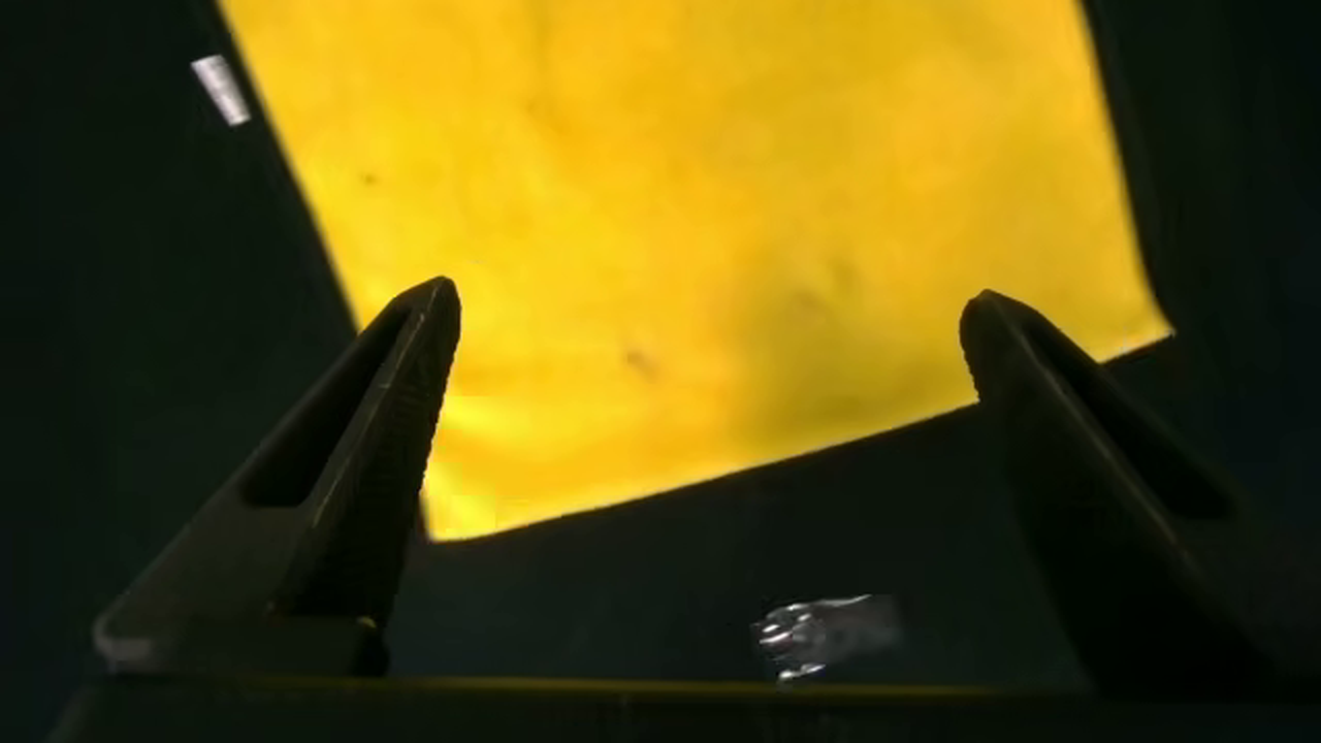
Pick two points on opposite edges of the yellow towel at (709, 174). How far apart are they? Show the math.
Real size ≈ 28.4 cm
Opposite edges: (339, 273), (1093, 72)
Size in the image = √((1093 − 339)² + (273 − 72)²) = 780 px
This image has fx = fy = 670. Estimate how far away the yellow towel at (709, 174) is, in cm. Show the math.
Depth = focal length × real size ÷ size in the image = 670 × 28.4 ÷ 780 = 24.4 cm
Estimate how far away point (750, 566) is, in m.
0.272
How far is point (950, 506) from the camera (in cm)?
25.6
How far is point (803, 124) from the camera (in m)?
0.236
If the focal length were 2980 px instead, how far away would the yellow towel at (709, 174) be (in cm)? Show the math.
Depth = focal length × real size ÷ size in the image = 2980 × 28.4 ÷ 780 = 108.5 cm
